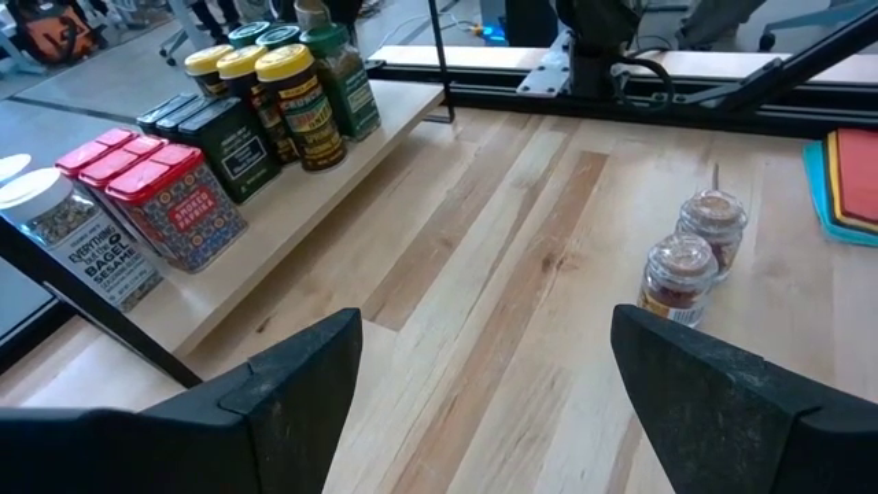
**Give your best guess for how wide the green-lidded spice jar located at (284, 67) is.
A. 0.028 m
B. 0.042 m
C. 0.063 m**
B

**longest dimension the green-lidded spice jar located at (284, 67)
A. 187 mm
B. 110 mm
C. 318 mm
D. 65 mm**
B

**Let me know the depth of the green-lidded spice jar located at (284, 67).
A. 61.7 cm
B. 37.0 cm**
B

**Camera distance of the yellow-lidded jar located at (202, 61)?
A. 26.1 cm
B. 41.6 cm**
B

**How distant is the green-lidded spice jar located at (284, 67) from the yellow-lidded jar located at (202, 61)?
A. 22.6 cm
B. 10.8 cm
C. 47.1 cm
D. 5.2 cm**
B

